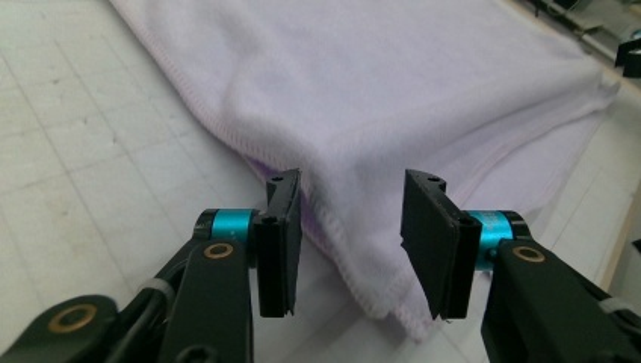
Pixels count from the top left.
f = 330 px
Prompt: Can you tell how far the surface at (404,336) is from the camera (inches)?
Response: roughly 4.1 inches

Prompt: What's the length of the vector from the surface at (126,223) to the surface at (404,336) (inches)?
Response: roughly 3.9 inches

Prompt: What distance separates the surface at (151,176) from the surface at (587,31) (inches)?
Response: roughly 138.2 inches

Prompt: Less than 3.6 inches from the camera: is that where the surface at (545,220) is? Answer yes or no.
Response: no

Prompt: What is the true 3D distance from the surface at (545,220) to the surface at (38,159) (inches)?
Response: roughly 9.3 inches

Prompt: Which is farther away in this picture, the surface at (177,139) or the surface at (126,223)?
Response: the surface at (177,139)

